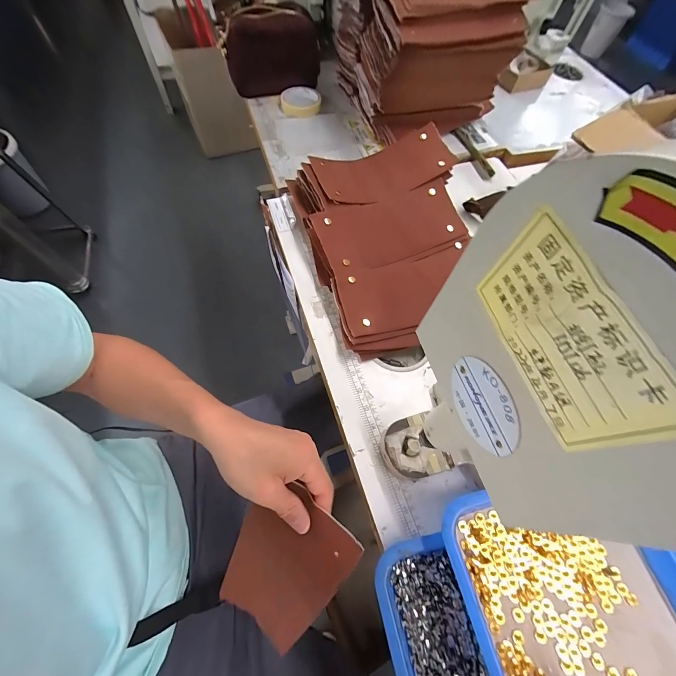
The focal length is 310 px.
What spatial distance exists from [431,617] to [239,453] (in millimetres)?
263

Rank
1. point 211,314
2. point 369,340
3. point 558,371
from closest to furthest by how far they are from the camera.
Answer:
point 558,371, point 369,340, point 211,314

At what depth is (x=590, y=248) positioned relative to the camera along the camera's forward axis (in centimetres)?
9.3

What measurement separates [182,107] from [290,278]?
1621mm

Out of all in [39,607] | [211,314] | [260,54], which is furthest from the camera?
[211,314]

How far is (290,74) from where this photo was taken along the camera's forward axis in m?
0.663

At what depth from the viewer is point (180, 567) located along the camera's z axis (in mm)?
414

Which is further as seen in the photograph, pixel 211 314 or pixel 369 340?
pixel 211 314

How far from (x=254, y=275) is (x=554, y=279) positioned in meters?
1.621

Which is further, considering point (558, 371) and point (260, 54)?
point (260, 54)

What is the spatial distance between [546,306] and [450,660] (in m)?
0.381

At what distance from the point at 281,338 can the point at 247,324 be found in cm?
20.1

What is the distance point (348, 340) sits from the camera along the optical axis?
439 millimetres

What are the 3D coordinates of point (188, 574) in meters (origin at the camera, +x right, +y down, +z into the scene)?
(-0.201, 0.319, 0.419)

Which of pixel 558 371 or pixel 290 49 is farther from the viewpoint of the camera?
pixel 290 49

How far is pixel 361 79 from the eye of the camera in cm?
60.3

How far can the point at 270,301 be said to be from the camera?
1.637m

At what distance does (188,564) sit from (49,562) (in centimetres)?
24.3

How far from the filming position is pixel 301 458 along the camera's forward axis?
0.929 feet

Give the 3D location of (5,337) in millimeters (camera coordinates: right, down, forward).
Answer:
(-268, 0, 251)

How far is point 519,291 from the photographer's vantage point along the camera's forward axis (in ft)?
0.401

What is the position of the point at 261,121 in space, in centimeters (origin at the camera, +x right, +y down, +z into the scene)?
(-16.0, -45.2, 64.8)

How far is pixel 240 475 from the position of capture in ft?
0.888
